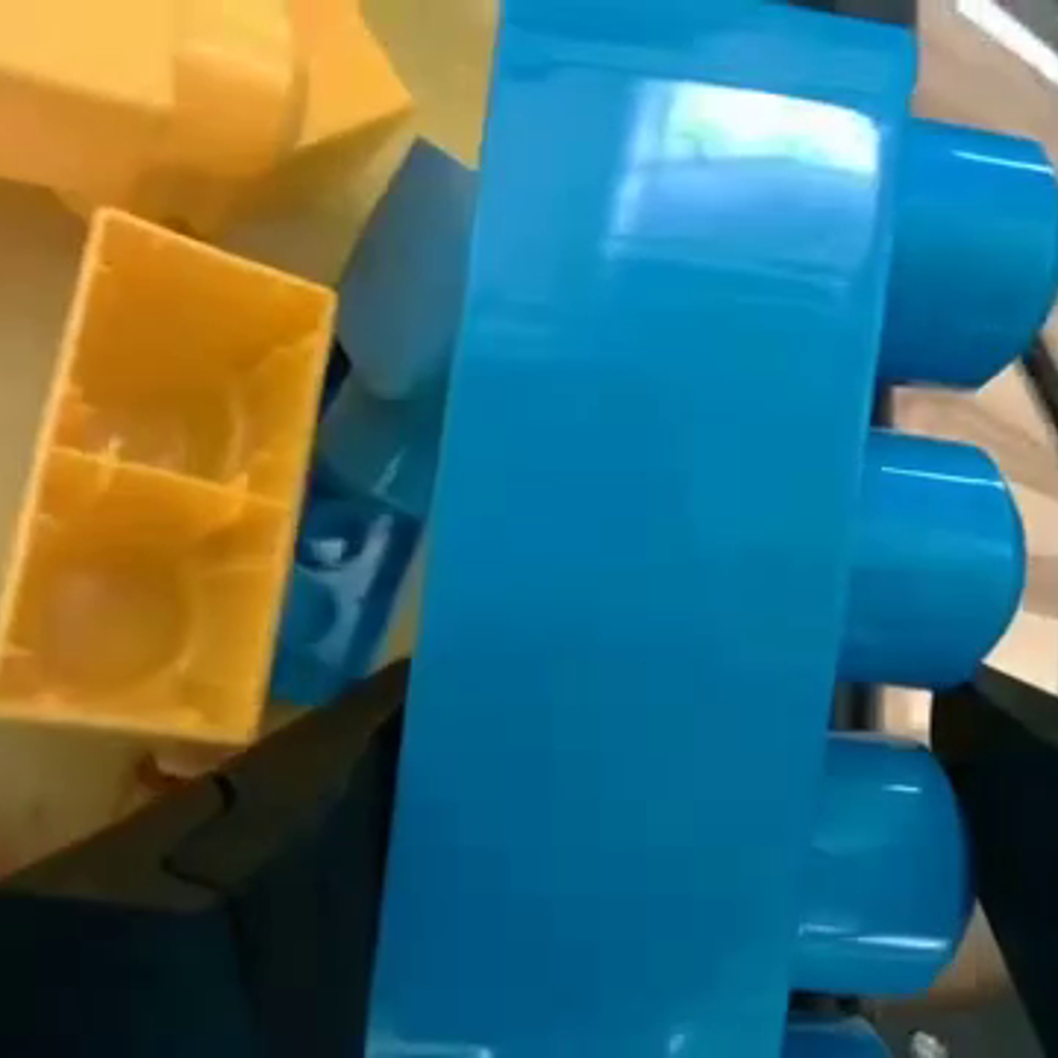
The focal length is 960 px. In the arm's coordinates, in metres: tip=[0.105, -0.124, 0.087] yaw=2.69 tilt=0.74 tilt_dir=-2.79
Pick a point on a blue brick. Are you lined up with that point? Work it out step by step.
Blue brick: at (659, 504)
Going straight down, the gripper lands at: (692, 700)
Offset right in the image ≈ -0.022 m
Offset up in the image ≈ 0.017 m
Image right, in the arm's axes = (cos(yaw), sin(yaw)) = (cos(2.69), sin(2.69)) = (-0.900, 0.436)
Image up, in the arm's axes = (-sin(yaw), cos(yaw)) = (-0.436, -0.900)
Move = offset right × image right + offset up × image up = -0.022 × (-0.900, 0.436) + 0.017 × (-0.436, -0.900) = (0.012, -0.025) m
Target = tip + move = (0.105, -0.124) + (0.012, -0.025) = (0.117, -0.149) m
Length of the move = √(0.012² + (-0.025)²) = 0.028 m
Lined up (within 0.02 m)? 0.028 ≥ 0.02, so no
